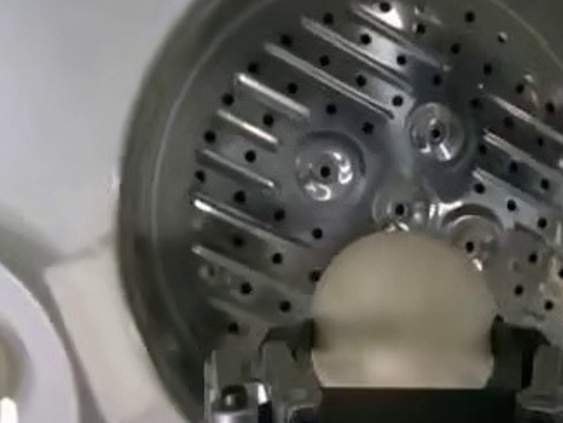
Compute the depth of pixel (333, 111) in camera coordinates. Answer in centimetres. A rough figure will do. Say it as you would aloud. -> thirty-three centimetres
Depth reading at the perforated tray at (387, 174)? Answer in centimetres. A rough figure will do. Say it as you would aloud. -> thirty-four centimetres
Looking at this photo, what's the depth of pixel (274, 132)? Answer in centimetres. A rough figure will do. Say it as you would aloud. -> thirty-three centimetres
Would pixel (248, 165) be more than 20 centimetres from the camera in this shot? -> yep
